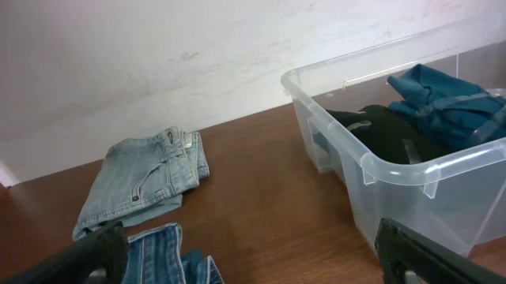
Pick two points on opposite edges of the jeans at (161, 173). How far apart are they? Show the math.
True span: about 19.6 cm
Edges: (89, 192), (206, 162)
Span in pixels = sqrt((206 - 89)^2 + (192 - 162)^2) = 121 px
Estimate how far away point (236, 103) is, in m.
0.62
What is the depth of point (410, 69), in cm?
39.3
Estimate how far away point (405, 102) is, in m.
0.36
